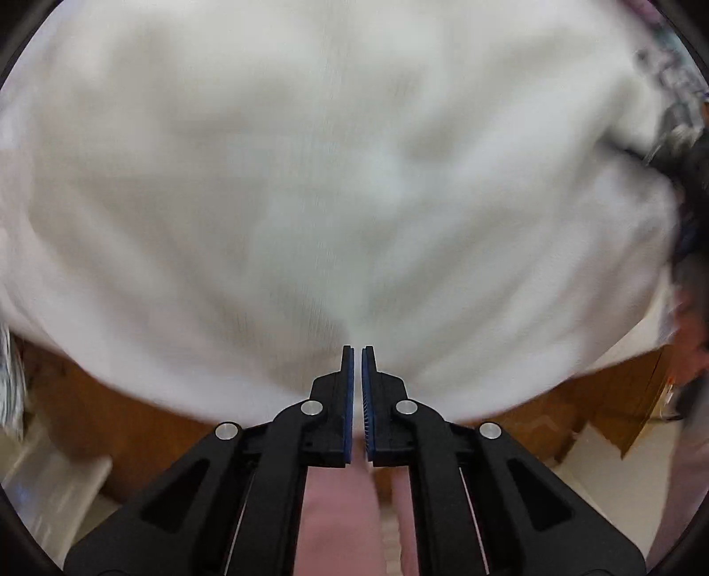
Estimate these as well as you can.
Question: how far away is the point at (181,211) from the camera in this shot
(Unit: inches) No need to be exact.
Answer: Roughly 4 in.

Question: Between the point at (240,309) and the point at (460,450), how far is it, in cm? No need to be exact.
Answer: The distance is about 10 cm.

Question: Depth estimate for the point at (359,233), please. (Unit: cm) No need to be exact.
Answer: Somewhere near 11 cm.

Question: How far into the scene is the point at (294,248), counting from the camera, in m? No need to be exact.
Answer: Maybe 0.11 m.

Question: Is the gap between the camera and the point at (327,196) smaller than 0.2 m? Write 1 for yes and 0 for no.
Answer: 1

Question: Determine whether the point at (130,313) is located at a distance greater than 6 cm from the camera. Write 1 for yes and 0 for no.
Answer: 1

